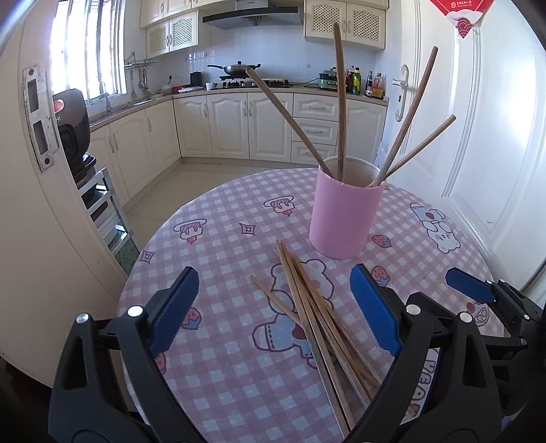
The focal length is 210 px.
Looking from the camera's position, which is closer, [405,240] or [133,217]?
[405,240]

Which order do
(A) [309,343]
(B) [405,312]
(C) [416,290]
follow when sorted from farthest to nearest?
(C) [416,290] → (A) [309,343] → (B) [405,312]

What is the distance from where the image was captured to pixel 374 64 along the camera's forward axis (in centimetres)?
159.1

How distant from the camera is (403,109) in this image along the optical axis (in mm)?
651

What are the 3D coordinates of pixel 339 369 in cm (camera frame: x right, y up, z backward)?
(5.9, -14.5, -14.3)

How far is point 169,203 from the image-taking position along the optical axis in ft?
5.054

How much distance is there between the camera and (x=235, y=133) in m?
1.877

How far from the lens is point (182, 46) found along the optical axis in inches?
62.02

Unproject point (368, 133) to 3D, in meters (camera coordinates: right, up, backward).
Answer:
(0.812, 0.663, -1.623)

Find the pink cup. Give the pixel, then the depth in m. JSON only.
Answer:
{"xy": [345, 218], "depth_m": 0.219}

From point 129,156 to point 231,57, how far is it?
150.7 cm

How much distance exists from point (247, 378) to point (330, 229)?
0.183 m

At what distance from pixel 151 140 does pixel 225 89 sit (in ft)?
2.648

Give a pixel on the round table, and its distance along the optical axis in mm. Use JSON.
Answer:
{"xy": [212, 375], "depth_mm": 141}

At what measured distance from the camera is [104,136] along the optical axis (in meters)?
1.039

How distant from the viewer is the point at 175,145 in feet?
6.441

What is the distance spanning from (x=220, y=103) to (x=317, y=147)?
96.9 cm

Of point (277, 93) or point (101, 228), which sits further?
point (277, 93)

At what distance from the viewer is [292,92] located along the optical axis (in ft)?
5.115
